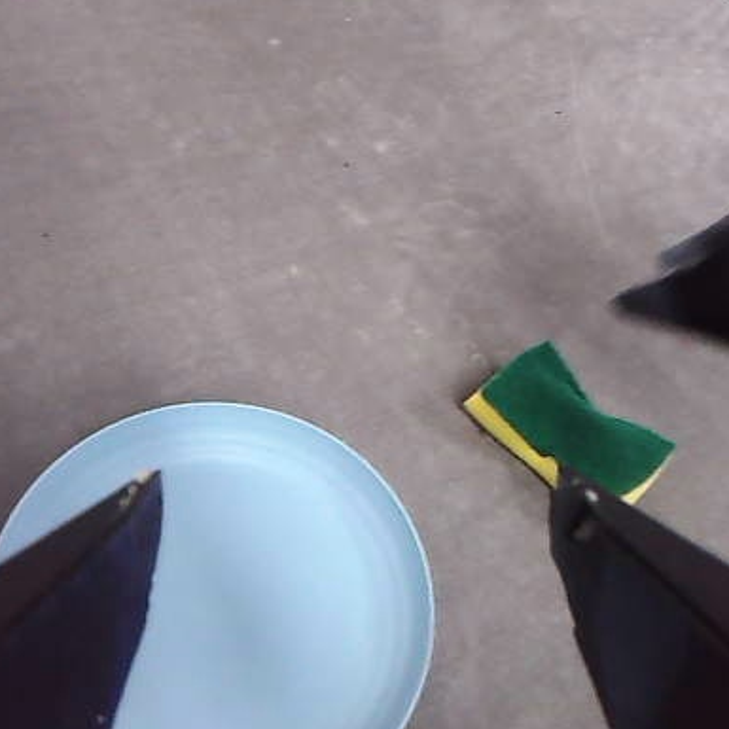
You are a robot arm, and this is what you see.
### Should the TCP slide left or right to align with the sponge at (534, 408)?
Right

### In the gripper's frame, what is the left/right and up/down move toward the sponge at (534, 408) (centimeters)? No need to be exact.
10 cm right and 15 cm down

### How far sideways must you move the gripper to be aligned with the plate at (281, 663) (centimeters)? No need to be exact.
4 cm left

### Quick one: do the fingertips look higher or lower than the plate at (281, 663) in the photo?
Higher

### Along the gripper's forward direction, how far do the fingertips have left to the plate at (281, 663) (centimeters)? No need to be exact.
About 20 cm

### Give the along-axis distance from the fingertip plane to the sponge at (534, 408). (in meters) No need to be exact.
About 0.34 m

